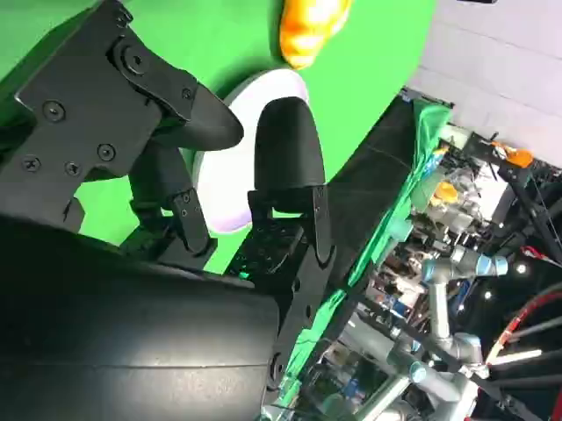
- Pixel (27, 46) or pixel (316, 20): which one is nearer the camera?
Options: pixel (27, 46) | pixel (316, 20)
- pixel (27, 46)
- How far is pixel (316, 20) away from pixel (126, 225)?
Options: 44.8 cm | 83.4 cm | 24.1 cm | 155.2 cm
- 24.1 cm
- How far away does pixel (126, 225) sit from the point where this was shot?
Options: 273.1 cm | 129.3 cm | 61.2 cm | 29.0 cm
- 29.0 cm
